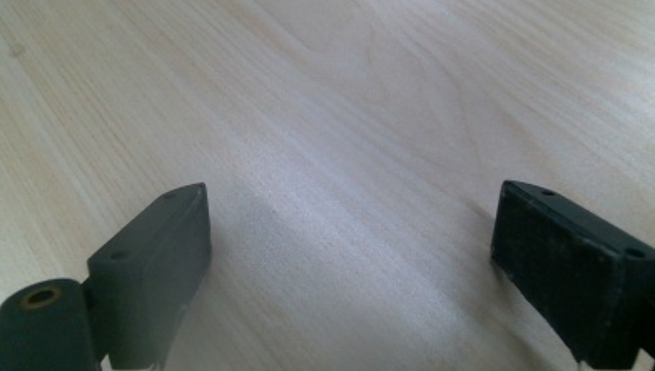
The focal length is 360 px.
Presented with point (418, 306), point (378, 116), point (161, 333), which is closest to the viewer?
point (161, 333)

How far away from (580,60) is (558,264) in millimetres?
95

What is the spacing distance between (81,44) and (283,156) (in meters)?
0.093

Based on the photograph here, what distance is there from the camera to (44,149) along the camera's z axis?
0.117 metres

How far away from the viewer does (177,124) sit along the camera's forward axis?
0.394ft

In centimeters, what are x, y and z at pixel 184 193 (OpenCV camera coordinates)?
(-3.3, 0.2, 8.4)

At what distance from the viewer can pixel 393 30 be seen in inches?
5.31

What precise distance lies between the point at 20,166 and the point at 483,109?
0.153 m

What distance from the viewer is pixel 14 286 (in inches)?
3.94

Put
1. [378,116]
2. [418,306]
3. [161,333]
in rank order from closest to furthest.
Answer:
[161,333] < [418,306] < [378,116]

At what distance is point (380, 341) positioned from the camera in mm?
94

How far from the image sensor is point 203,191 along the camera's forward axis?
0.287ft

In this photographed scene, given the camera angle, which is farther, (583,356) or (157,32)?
(157,32)

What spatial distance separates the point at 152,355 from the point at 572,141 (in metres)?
0.129

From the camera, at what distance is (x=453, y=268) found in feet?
0.333

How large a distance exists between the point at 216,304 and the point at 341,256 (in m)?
0.037

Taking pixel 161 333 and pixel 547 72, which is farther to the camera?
pixel 547 72

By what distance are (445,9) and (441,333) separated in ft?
0.381

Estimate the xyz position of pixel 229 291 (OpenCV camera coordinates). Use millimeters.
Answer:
(-27, 29, 99)

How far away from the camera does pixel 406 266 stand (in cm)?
10.2

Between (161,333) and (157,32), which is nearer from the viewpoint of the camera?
(161,333)

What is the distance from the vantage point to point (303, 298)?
0.098 metres

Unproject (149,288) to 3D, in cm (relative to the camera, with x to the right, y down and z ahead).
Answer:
(-3.0, 1.8, 6.1)
